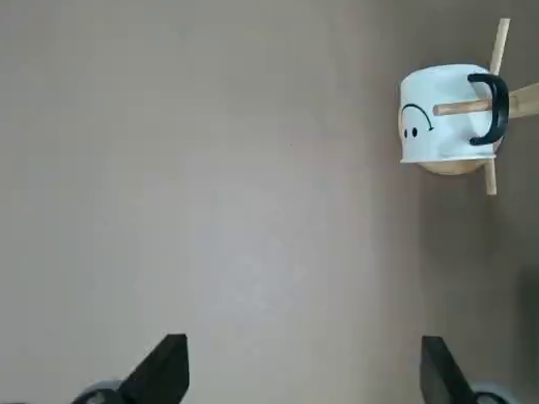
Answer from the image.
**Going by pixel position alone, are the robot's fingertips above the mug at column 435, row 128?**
No.

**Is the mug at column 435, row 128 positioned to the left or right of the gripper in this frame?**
I'd say right.

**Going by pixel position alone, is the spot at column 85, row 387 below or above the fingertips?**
The spot at column 85, row 387 appears below the fingertips in the image.

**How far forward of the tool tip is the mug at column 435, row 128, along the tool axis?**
I'd say 204mm.

